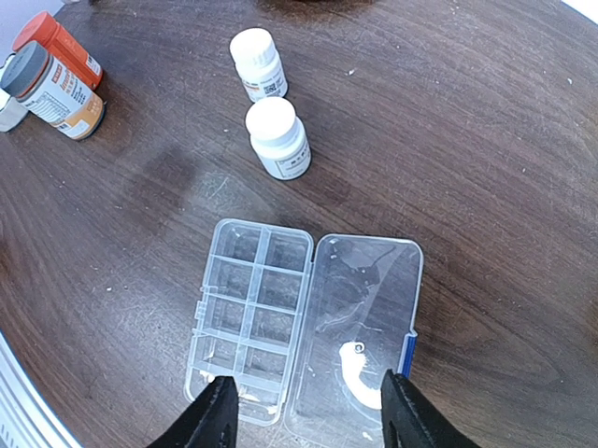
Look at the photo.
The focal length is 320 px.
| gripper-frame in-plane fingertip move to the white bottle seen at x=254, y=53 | Left 3 cm, up 11 cm |
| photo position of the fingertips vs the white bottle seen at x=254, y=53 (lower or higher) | Lower |
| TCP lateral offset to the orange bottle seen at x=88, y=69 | Left 24 cm |
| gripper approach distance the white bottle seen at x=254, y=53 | 15 cm |
